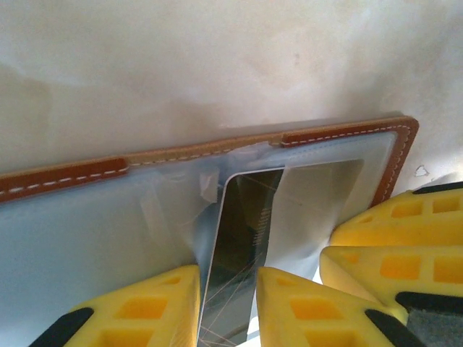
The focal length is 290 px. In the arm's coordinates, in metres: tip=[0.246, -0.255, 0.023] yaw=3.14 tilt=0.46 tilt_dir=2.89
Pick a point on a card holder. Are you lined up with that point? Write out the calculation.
Card holder: at (66, 178)
Spot straight below the gripper: (225, 273)
Gap right in the picture ≈ -0.036 m
Gap up in the picture ≈ 0.045 m
Picture right, in the arm's axes = (cos(yaw), sin(yaw)) = (cos(3.14), sin(3.14)) = (-1.000, 0.002)
Picture up, in the arm's axes = (-sin(yaw), cos(yaw)) = (-0.002, -1.000)
Move = gap right × picture right + gap up × picture up = -0.036 × (-1.000, 0.002) + 0.045 × (-0.002, -1.000) = (0.036, -0.045) m
Target = tip + move = (0.246, -0.255) + (0.036, -0.045) = (0.282, -0.300) m
Length of the move = √(0.036² + (-0.045)²) = 0.058 m
Lined up (within 0.02 m)? 0.058 ≥ 0.02, so no
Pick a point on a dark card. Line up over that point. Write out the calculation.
Dark card: at (246, 225)
Spot straight below the gripper: (225, 273)
Gap right in the picture ≈ 0.008 m
Gap up in the picture ≈ 0.019 m
Picture right, in the arm's axes = (cos(yaw), sin(yaw)) = (cos(3.14), sin(3.14)) = (-1.000, 0.002)
Picture up, in the arm's axes = (-sin(yaw), cos(yaw)) = (-0.002, -1.000)
Move = gap right × picture right + gap up × picture up = 0.008 × (-1.000, 0.002) + 0.019 × (-0.002, -1.000) = (-0.008, -0.019) m
Target = tip + move = (0.246, -0.255) + (-0.008, -0.019) = (0.238, -0.274) m
Length of the move = √((-0.008)² + (-0.019)²) = 0.021 m
Lined up already (within 0.02 m)? 0.021 ≥ 0.02, so no
